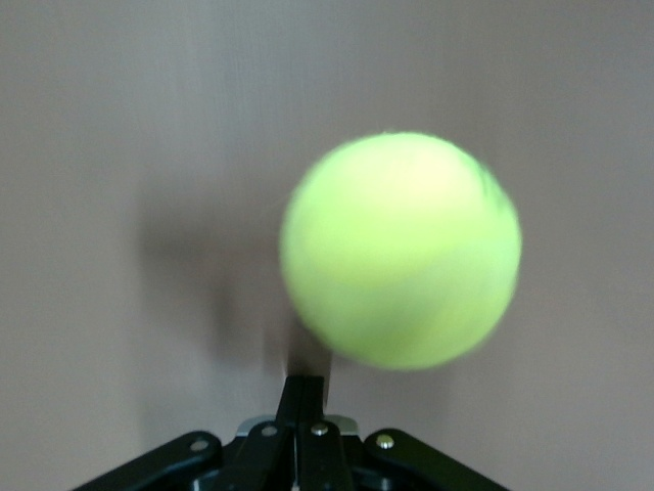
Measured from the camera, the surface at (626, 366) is 16.2 cm away.
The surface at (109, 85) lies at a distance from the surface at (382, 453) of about 13.4 cm.
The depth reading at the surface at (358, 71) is 12.9 cm.
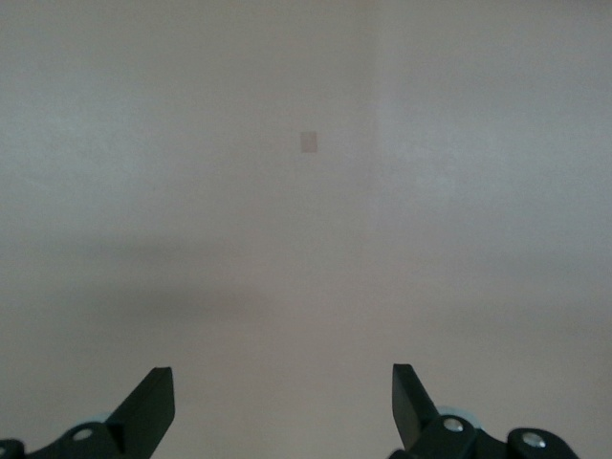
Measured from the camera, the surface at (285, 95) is 51.6 cm away.
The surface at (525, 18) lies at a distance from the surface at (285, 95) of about 35.2 cm.
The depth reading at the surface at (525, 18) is 51.3 cm.
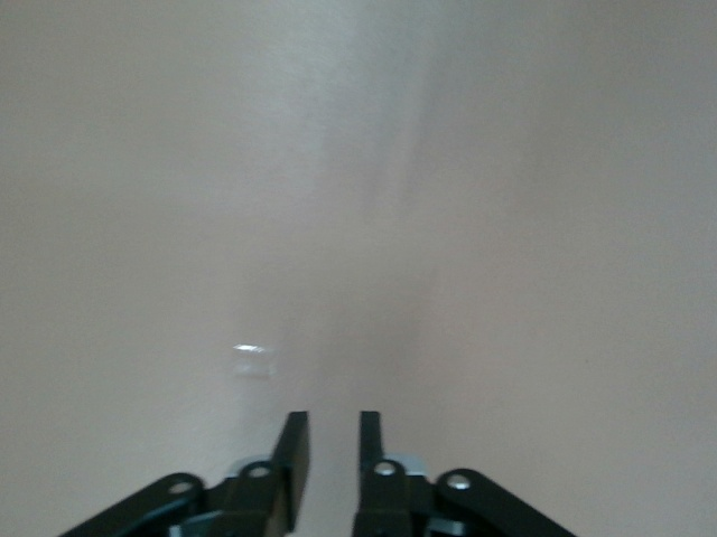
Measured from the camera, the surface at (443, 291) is 30.9 cm away.
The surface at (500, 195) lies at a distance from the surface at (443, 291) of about 7.8 cm.
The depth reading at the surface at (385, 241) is 30.0 cm.
